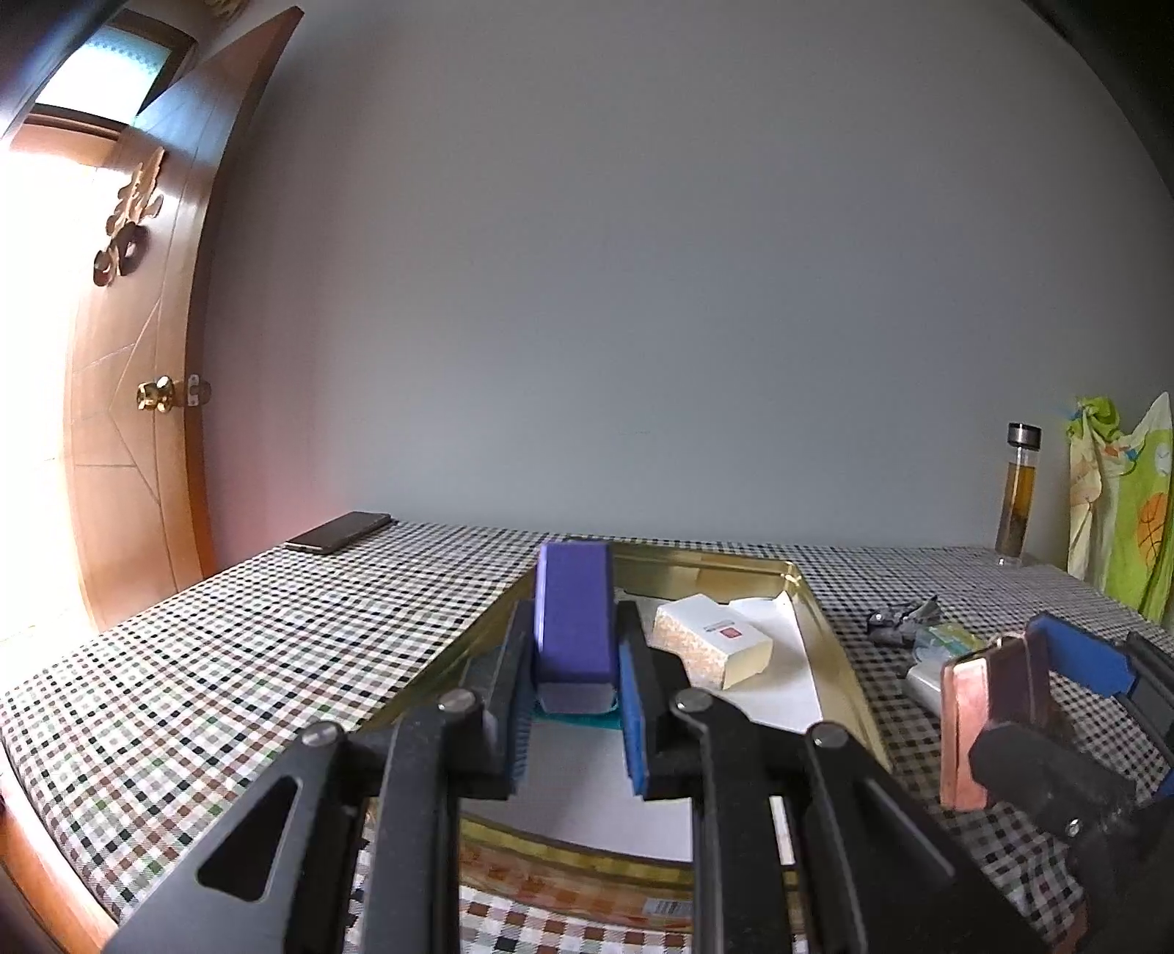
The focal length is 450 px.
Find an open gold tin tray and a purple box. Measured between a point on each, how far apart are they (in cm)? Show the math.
Open gold tin tray: pixel (828, 632), depth ≈ 21.8 cm
Purple box: pixel (574, 613), depth ≈ 10.4 cm
Difference in the image plane ≈ 15.3 cm
Depth difference = 21.8 - 10.4 = 11.4 cm
Distance = √(difference in the image plane² + depth difference²) = √(15.3² + 11.4²) = 19.1 cm
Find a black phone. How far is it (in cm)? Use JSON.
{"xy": [338, 532], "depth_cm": 50.2}
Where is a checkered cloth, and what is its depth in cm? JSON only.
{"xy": [220, 660], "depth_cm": 22.3}
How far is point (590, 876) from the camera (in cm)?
9.7
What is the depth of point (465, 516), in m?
0.62
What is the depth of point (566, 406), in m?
0.57
